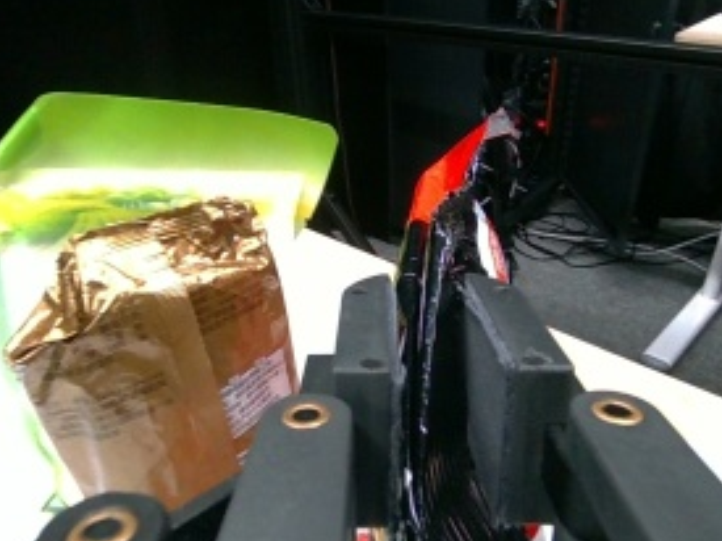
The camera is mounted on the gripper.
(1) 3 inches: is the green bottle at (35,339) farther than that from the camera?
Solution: Not in frame
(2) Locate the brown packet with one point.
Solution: (164,334)
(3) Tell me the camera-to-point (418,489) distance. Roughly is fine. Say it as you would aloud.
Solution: Four inches
